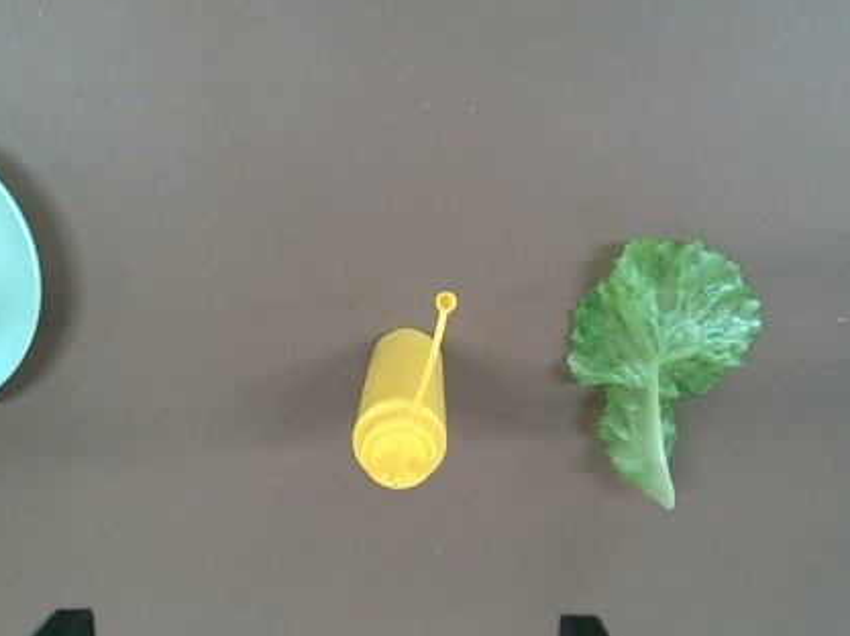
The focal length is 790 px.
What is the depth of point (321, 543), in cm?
57.9
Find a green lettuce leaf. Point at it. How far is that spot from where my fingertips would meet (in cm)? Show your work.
Where the fingertips would meet: at (334, 633), depth ≈ 16.4 cm
Green lettuce leaf: at (673, 321), depth ≈ 50.2 cm
Ahead = object depth - fingertip depth = 50.2 - 16.4 = 33.8 cm
Right of the fingertips ≈ 19.4 cm
Down from the fingertips ≈ -7.6 cm
Distance = sqrt(ahead^2 + right^2 + down^2) = sqrt(33.8^2 + 19.4^2 + (-7.6)^2) = 39.7 cm
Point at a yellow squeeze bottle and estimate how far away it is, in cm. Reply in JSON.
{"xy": [402, 439], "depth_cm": 38.8}
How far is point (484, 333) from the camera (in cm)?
52.8
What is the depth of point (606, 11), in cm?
46.9
